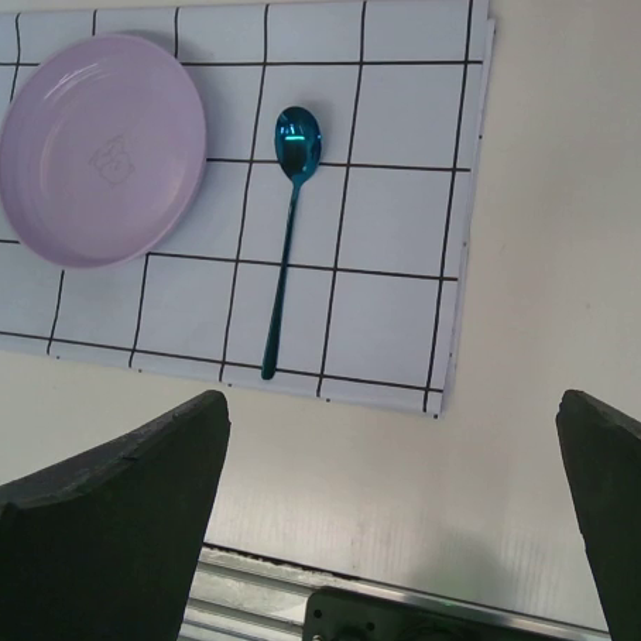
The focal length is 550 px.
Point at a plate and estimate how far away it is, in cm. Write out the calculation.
Pixel: (100, 154)
Edges: (100, 37), (100, 266)
Size in pixels = 266 − 37 = 229 px
True size ≈ 19.3 cm
Depth = focal length × true size / size in pixels = 550 × 19.3 / 229 = 46.4 cm
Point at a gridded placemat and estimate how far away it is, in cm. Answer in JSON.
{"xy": [388, 74], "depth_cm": 42.4}
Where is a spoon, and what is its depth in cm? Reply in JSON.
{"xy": [298, 134], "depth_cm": 40.7}
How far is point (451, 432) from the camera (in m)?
0.397
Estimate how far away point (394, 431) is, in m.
0.406
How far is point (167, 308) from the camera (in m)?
0.452
